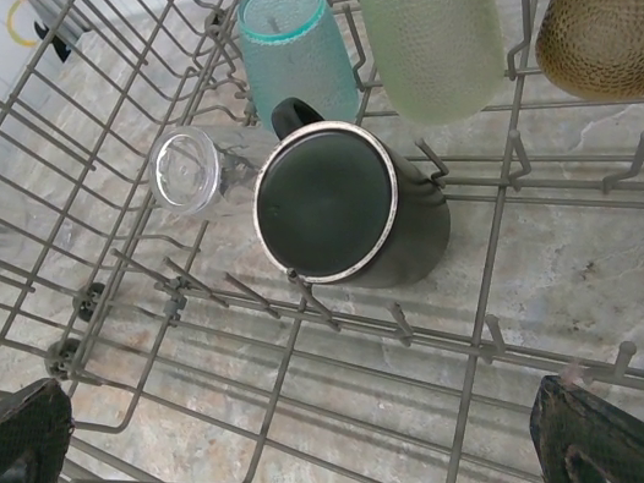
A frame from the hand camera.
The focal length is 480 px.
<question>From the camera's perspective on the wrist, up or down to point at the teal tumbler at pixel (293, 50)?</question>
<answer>Up.</answer>
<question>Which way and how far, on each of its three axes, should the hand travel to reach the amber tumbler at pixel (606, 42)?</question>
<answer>144 millimeters right; 55 millimeters up; 169 millimeters forward.</answer>
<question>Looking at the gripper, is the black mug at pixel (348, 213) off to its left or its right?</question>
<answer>Right.</answer>
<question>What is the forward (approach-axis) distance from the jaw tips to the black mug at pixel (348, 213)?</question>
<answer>Roughly 136 millimeters.</answer>
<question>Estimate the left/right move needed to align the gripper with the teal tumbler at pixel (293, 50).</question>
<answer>2 millimeters left.</answer>
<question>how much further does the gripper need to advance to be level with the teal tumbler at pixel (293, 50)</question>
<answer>Roughly 229 millimeters.</answer>
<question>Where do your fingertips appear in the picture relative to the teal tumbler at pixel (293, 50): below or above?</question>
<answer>Below.</answer>
